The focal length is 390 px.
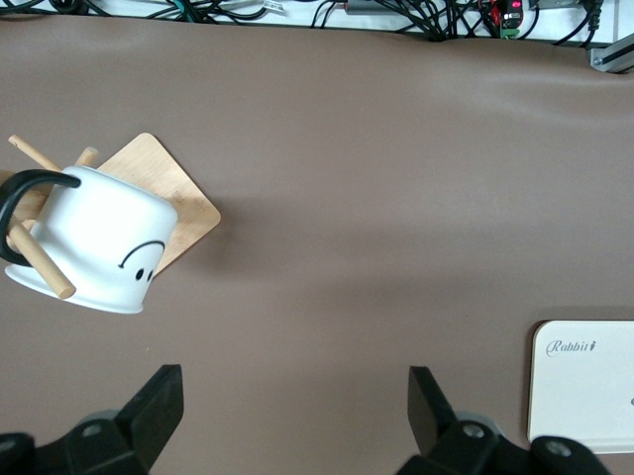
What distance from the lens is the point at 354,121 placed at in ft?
1.872

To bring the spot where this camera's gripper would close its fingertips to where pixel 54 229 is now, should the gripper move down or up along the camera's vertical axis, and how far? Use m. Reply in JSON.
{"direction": "up", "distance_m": 0.071}

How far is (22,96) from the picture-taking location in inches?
20.43

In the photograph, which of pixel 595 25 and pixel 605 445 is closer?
pixel 595 25

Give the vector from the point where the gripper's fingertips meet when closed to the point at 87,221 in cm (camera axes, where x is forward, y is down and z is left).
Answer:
(9.2, -7.6, 14.6)

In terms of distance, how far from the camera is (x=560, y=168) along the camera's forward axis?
0.610 m

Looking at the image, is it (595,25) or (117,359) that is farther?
(595,25)

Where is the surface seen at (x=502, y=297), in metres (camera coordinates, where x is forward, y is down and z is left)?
(0.608, 0.089, -0.290)

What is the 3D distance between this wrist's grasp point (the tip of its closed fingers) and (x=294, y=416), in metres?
0.460

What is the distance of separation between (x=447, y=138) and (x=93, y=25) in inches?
20.88

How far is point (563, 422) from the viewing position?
0.623 metres

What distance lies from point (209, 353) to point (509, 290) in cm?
47.4

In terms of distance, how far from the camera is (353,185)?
22.60 inches

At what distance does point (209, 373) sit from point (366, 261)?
0.284m

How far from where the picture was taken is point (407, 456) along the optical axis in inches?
23.61

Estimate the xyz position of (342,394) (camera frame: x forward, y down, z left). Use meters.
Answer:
(0.584, 0.233, -0.034)

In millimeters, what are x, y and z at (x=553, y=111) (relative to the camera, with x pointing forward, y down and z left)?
(606, -208, -371)

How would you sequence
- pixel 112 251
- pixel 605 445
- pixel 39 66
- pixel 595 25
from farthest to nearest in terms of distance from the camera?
pixel 605 445 → pixel 595 25 → pixel 39 66 → pixel 112 251

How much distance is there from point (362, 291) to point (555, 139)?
0.394m

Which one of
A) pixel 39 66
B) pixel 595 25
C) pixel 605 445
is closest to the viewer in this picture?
pixel 39 66

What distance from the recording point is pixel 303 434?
58.0 cm

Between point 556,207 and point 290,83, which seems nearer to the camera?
point 290,83

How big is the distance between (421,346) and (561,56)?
510mm

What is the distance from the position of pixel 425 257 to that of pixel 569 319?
0.876 ft

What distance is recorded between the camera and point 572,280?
62.0cm

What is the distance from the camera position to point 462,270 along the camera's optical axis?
59.8cm

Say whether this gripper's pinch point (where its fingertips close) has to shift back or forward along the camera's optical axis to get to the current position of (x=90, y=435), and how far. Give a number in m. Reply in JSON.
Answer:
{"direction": "back", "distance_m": 0.062}
